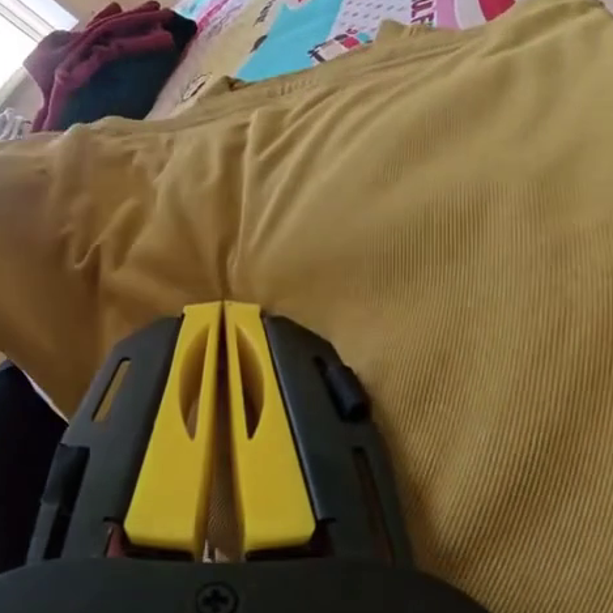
(1) The spot at (11, 480) and the spot at (85, 58): which of them is farther from the lens? Answer in a sentence.
Solution: Of the spot at (11, 480) and the spot at (85, 58), the more distant from the viewpoint is the spot at (85, 58).
(2) If you measured from the camera, would the spot at (5, 63) or the spot at (299, 418) be closer? Answer in a sentence.
Solution: In the depth comparison of the spot at (5, 63) and the spot at (299, 418), the closer one is the spot at (299, 418).
(3) I'm wondering how far the spot at (85, 58) is from the spot at (5, 63). Use inches. Answer in a sentence.
Solution: A string stretched from the spot at (5, 63) to the spot at (85, 58) would measure 54.7 in.
(4) From the camera's point of view, is the spot at (32, 492) more than 20 in away?
Solution: no
